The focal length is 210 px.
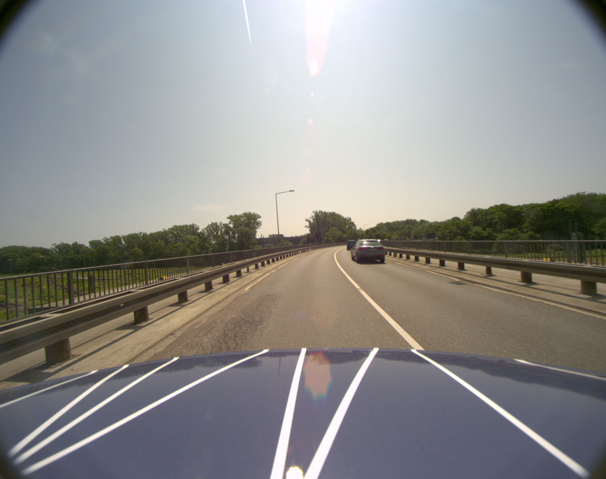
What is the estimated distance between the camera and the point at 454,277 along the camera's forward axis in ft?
27.8

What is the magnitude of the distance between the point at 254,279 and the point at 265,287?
1.55 meters

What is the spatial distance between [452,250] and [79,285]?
17.2m

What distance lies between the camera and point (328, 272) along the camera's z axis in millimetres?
11534

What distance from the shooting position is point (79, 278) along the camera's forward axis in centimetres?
550

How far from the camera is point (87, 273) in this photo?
5.68 metres

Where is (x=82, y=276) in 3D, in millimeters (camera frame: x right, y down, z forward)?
(-5775, 893, 5533)

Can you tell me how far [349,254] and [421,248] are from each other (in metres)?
8.91

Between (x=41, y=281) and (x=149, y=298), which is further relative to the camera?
(x=41, y=281)

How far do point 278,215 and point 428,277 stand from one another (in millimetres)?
23028

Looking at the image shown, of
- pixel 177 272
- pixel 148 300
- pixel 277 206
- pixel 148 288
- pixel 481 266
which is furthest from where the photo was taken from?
pixel 277 206

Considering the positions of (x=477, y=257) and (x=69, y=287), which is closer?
(x=69, y=287)

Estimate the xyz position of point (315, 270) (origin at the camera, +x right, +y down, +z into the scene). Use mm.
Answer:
(645, 1677, 12403)

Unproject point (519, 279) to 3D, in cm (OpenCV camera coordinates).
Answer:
(586, 104, 580)

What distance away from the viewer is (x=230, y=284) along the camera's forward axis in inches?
328

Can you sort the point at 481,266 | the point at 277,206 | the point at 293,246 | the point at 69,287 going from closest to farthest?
1. the point at 69,287
2. the point at 481,266
3. the point at 277,206
4. the point at 293,246

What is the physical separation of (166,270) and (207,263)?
128 inches

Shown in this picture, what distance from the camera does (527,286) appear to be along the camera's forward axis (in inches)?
231

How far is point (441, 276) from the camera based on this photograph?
8.82 m

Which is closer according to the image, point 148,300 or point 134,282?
point 148,300

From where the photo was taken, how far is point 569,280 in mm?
4636

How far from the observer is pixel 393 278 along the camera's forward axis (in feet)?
30.4

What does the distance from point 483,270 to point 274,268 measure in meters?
9.67
